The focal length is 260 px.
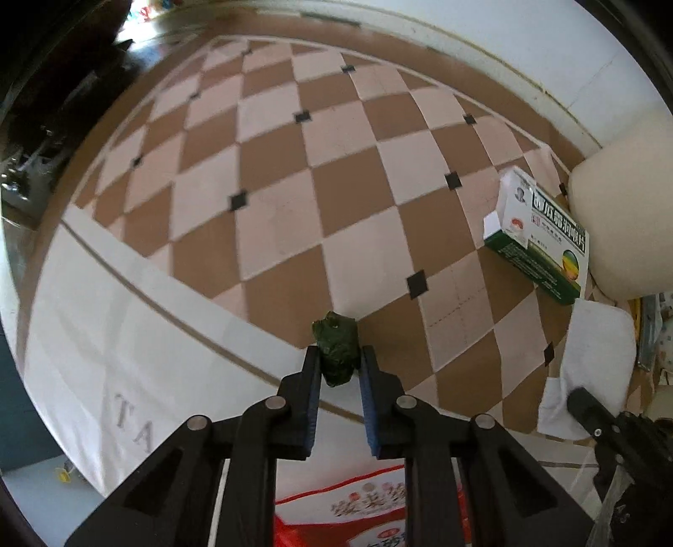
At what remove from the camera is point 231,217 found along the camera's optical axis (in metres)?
0.15

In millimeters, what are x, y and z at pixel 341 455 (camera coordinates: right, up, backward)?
(3, -98, -123)

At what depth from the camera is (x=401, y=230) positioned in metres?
0.15

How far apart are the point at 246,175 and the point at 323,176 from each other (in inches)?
2.03

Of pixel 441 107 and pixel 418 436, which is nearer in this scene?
pixel 418 436

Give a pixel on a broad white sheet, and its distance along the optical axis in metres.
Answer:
[126, 349], 0.129 metres

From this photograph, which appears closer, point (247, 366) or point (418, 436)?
point (418, 436)

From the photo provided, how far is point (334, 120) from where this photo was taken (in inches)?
6.46

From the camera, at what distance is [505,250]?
0.470 ft

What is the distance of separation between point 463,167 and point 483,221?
1.80 inches

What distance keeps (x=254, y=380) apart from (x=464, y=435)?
4.36 inches

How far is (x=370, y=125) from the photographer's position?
0.17 meters

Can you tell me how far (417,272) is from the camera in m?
0.15

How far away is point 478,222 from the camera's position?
154 mm

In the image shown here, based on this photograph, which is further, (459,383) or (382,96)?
(382,96)

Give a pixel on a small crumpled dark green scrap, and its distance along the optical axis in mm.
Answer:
(337, 345), 118 mm

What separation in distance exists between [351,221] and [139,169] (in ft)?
0.60

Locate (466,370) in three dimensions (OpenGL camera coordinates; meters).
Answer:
(0.079, -0.053, -0.137)

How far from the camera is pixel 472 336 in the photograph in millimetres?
140
